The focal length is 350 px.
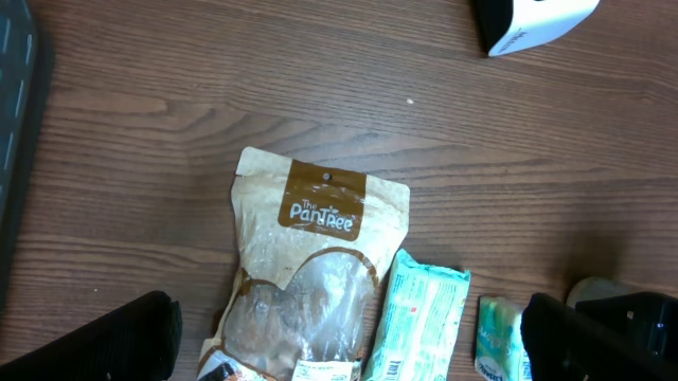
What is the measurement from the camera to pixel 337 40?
0.318 metres

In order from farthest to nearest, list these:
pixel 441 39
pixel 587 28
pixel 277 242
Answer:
1. pixel 587 28
2. pixel 441 39
3. pixel 277 242

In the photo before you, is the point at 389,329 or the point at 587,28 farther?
the point at 587,28

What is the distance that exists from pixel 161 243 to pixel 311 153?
0.151 meters

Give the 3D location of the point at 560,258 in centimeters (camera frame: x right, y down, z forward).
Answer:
(23.2, 7.1, 35.9)

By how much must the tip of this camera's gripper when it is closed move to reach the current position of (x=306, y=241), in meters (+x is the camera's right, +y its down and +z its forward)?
(-0.026, 0.008, 0.185)

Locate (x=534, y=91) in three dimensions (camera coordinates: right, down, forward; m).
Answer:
(0.200, -0.103, 0.353)

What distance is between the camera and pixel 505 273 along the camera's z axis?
34.8 cm

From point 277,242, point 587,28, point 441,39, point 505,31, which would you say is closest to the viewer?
point 277,242

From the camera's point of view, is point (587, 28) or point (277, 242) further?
point (587, 28)

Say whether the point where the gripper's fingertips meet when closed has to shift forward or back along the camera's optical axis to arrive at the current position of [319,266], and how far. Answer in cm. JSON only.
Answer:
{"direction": "forward", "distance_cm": 18.8}

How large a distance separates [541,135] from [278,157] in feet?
0.885

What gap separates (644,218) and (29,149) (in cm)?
59.3

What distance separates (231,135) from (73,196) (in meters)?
0.137

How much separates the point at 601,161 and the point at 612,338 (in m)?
0.380

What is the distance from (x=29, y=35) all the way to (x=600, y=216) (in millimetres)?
542

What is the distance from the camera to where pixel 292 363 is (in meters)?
0.277

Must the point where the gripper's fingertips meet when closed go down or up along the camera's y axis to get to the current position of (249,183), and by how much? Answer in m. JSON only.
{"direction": "up", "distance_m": 0.040}

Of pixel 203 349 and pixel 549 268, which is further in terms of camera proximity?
pixel 549 268

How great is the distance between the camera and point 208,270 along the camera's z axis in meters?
0.299

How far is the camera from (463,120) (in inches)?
13.35

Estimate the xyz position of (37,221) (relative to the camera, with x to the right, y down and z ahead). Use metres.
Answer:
(-0.246, 0.025, 0.276)

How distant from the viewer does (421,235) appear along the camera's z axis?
1.089 ft

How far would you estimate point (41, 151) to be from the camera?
277 millimetres

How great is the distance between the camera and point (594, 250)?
0.366 metres

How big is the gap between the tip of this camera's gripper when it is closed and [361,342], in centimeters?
22.5

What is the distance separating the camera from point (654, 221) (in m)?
0.379
